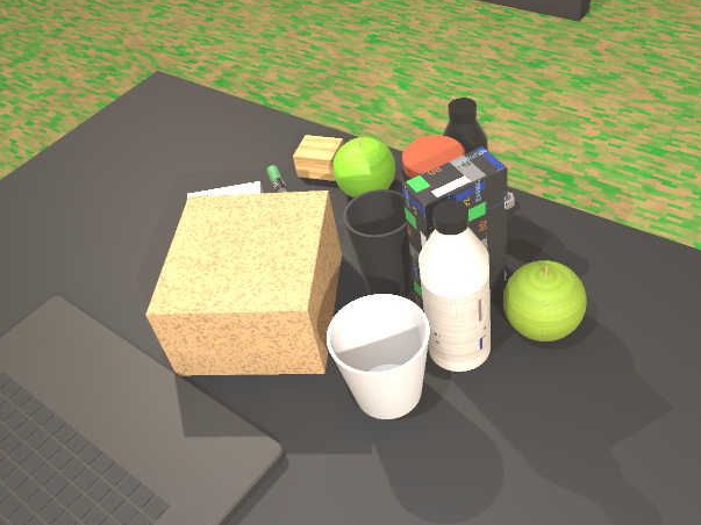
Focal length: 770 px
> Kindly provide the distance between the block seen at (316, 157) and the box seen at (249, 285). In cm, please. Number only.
28.2
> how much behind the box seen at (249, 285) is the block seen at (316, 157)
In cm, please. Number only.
23.1
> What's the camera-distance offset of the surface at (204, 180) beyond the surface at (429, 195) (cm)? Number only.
33.9
